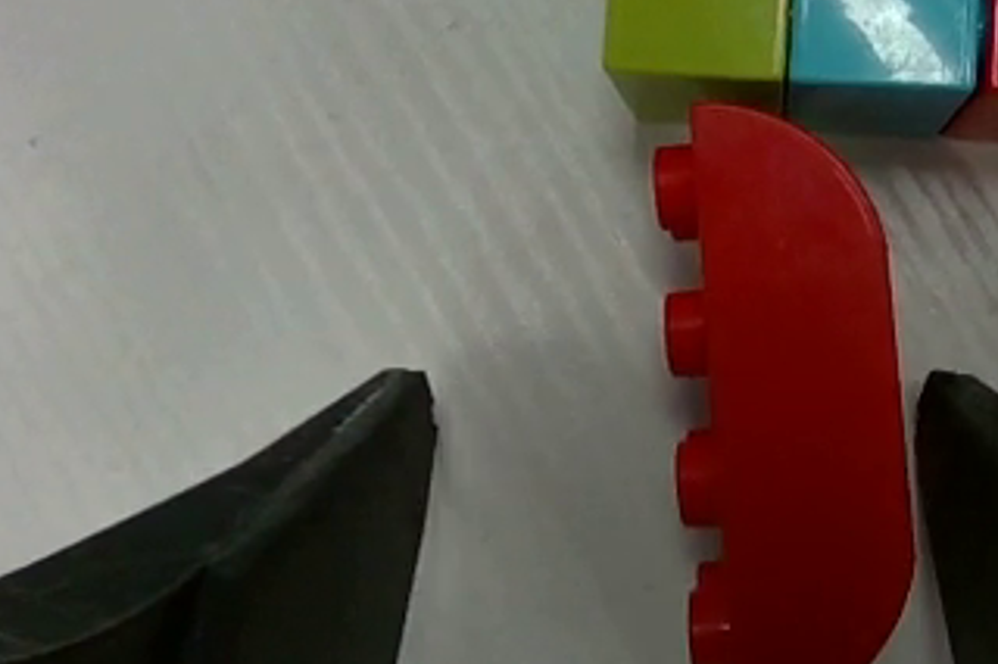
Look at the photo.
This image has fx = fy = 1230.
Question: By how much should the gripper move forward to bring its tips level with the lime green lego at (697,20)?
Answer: 0.7 in

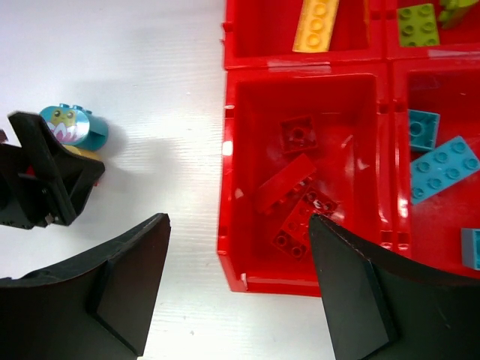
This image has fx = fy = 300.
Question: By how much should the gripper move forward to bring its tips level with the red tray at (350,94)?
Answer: 4.9 in

